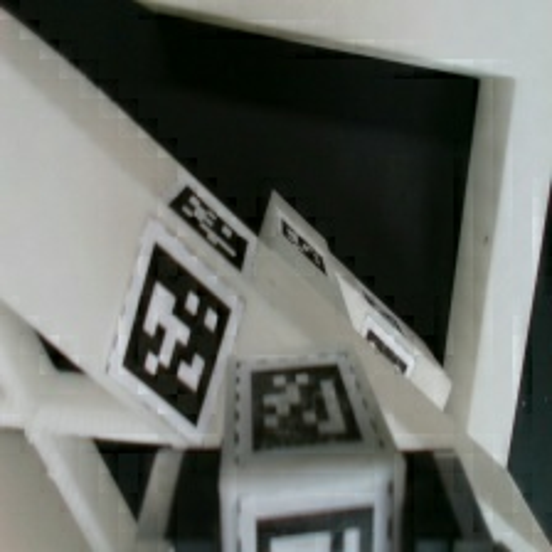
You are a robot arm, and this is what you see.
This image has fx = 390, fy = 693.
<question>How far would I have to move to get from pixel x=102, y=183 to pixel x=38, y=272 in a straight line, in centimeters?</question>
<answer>About 2.2 cm apart.</answer>
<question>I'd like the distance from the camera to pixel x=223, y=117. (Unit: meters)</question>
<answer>I'd estimate 0.182 m.</answer>
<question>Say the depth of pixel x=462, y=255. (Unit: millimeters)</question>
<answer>Pixel x=462, y=255 sits about 186 mm away.</answer>
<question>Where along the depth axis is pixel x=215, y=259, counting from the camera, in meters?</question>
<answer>I'd say 0.101 m.</answer>
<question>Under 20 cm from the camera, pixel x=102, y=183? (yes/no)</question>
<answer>Yes</answer>
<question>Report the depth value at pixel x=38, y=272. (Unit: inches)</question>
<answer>4.0 in or so.</answer>
